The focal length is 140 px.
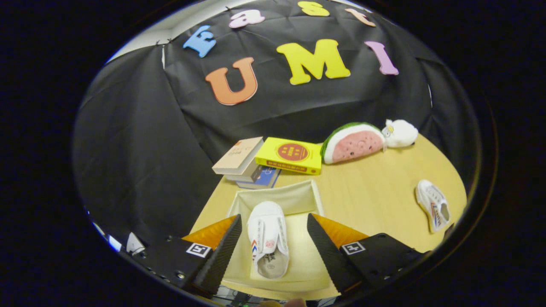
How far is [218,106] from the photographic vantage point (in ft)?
2.44

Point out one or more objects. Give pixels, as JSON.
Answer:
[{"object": "small white plush", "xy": [401, 132]}]

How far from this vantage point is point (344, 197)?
376 mm

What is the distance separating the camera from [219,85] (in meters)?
0.67

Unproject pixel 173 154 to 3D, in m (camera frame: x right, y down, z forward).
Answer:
(-0.686, -0.006, 0.723)

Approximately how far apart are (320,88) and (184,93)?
885mm

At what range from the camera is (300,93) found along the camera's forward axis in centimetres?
66.2

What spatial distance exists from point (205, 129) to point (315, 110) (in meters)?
0.72

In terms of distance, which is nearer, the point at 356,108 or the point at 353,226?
the point at 353,226

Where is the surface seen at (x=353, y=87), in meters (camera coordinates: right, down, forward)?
(0.430, -0.443, 0.589)

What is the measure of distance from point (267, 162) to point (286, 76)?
53.0 centimetres

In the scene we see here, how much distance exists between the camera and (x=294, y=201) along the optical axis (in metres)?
0.31

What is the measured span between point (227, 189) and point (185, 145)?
0.54m

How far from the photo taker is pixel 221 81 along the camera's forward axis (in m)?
0.66

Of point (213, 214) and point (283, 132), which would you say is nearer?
point (213, 214)

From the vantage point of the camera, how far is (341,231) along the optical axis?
0.306 feet

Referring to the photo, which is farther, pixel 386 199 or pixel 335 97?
pixel 335 97

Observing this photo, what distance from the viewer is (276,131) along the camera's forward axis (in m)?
0.80
